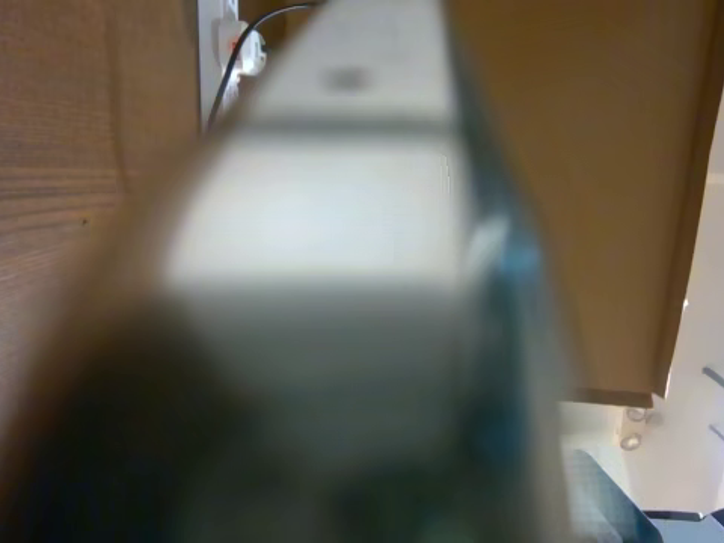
**Estimate, in the real 3D scene, the distance from point <39, 121> to point <30, 341>. A rough figure will do.**
That's roughly 0.13 metres.

**farther from camera: point <589, 145> than point <662, 438>?**
no

**Tell me the distance between the camera and point <30, 341>. A rough figure will do.**
It's 0.31 metres away.

